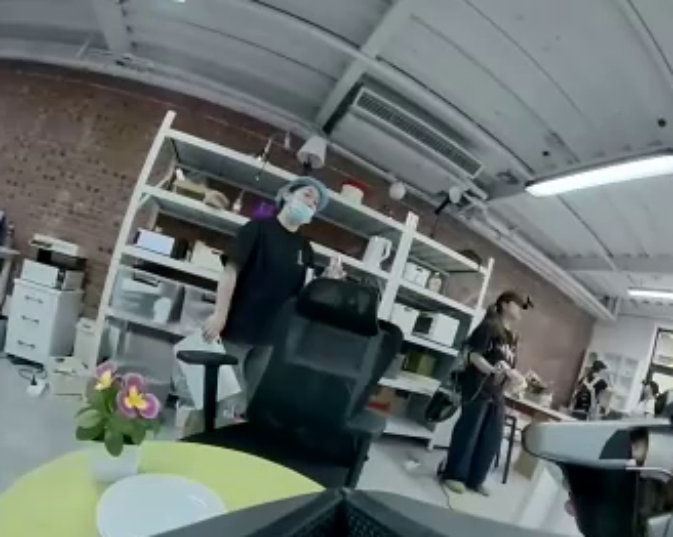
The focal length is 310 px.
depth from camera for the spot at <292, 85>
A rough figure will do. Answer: Roughly 107 in.
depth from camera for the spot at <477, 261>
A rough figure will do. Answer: Roughly 111 in.
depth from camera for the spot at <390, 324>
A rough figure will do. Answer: Roughly 44 in.
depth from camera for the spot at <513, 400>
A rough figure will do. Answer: Roughly 118 in.
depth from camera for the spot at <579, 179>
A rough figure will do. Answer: Roughly 79 in.
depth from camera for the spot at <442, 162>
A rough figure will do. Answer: Roughly 108 in.
